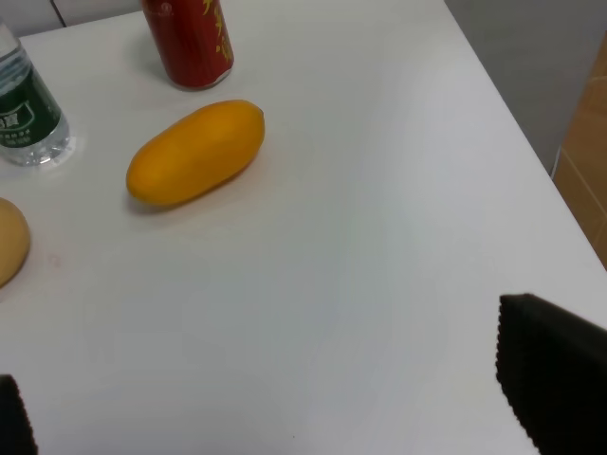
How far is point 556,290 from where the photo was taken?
0.361 metres

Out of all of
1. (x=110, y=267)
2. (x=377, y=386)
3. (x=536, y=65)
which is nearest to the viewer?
(x=377, y=386)

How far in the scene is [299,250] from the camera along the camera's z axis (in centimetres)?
40.2

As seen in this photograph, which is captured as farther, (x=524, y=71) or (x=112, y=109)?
(x=524, y=71)

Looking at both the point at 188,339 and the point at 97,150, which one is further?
the point at 97,150

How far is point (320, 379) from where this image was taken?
34.1 cm

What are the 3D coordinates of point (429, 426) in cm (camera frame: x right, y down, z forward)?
(7.0, 10.8, 31.8)

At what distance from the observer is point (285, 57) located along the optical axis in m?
0.541

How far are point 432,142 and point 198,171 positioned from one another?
18.4cm

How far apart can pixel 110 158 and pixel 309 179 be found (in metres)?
0.171

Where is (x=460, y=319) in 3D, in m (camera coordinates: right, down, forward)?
(0.098, 0.055, 0.356)

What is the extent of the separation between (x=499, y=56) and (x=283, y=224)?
0.428 m

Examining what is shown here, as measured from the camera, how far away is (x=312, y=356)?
1.151ft

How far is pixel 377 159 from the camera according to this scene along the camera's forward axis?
1.469ft

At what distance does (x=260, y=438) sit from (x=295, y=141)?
241 millimetres

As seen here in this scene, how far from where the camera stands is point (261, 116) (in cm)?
44.0

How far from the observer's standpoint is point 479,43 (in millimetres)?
674

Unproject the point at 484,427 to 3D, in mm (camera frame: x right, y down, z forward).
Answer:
(100, 107, 315)

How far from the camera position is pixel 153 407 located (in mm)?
342

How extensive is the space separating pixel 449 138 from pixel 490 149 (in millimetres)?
33

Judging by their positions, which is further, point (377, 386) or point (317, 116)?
point (317, 116)

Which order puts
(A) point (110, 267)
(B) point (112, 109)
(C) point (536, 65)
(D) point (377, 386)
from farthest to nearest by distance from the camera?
(C) point (536, 65)
(B) point (112, 109)
(A) point (110, 267)
(D) point (377, 386)

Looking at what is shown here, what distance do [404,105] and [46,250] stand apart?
1.001 feet
